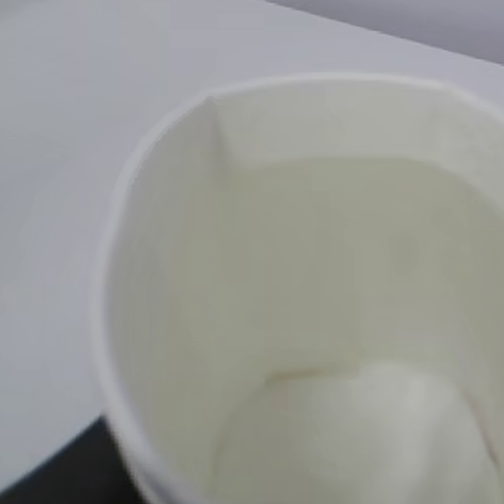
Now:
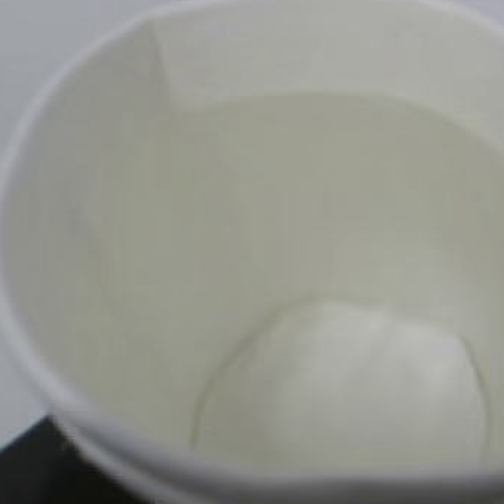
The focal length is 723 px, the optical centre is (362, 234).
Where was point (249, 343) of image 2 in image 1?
[267, 402]
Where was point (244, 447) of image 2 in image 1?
out of view
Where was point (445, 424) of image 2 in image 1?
[457, 491]
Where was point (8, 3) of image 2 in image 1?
[40, 58]
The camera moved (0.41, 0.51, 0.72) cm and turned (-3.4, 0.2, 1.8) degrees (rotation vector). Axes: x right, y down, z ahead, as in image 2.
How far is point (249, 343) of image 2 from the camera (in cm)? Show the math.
In image 1: (267, 402)
Lens distortion: small
With the camera's turn undone = (267, 402) rotated by (3.4, -0.2, -1.8) degrees = (270, 360)
Parallax in x = 270 - 249 = 21 px
Pixels from centre = 270 - 362 = -92 px
Depth = (focal length · move right - pixels from centre · move ahead) / parallax = (723 · 0.41 - (-92) · 0.72) / 21 = (296.43 - (-66.24)) / 21 = 362.67 / 21 = 17.3 cm
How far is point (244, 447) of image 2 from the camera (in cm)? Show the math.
In image 1: out of view, so can't triangulate
Depth ≈ 15.0 cm
